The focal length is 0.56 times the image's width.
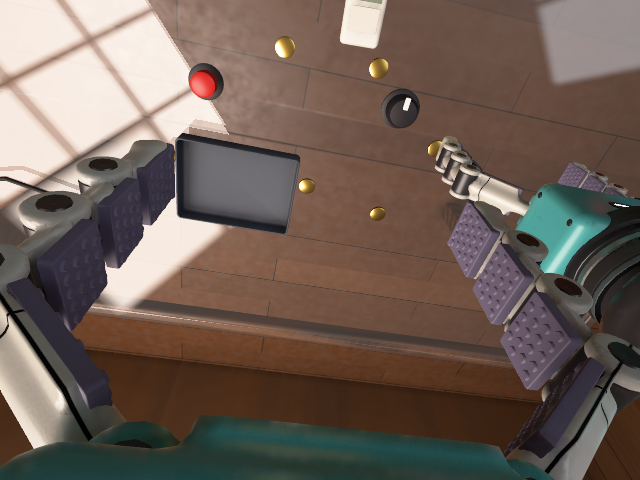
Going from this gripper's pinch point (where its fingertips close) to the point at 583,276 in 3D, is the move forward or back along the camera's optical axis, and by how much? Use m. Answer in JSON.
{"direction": "forward", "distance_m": 0.060}

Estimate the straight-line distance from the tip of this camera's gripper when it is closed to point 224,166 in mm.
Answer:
517

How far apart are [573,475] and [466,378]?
98.21 inches

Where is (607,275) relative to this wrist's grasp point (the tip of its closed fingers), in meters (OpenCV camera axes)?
(0.152, 0.036, 0.045)

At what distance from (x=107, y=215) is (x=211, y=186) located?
57.4 cm

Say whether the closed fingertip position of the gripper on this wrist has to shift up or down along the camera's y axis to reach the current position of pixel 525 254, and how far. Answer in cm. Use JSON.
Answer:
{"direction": "down", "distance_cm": 2.2}

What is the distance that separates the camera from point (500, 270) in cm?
12.2

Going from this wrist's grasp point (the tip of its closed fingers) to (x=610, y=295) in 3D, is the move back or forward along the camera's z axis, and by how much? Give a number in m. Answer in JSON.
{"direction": "forward", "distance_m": 0.045}

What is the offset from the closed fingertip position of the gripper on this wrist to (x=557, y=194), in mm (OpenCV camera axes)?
(146, -11, 78)

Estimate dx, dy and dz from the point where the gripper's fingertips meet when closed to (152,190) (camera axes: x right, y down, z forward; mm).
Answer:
(-57, 1, -25)

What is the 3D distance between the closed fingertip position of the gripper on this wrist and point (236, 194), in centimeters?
53.4

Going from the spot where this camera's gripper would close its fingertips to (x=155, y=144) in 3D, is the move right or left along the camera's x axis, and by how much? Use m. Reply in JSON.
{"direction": "left", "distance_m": 0.059}

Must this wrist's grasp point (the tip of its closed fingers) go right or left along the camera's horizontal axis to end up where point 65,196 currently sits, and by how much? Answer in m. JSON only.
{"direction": "left", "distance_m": 0.066}

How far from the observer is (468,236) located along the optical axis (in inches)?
5.66

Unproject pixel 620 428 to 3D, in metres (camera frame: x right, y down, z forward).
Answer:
(1.609, 1.009, 1.954)

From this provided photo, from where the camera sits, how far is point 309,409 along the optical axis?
6.757 feet

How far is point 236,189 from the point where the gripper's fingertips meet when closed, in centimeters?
53.0

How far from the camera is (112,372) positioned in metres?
2.005

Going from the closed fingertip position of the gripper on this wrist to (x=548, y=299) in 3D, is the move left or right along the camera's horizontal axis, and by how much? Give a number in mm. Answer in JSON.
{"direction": "right", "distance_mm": 63}

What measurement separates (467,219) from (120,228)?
0.123m
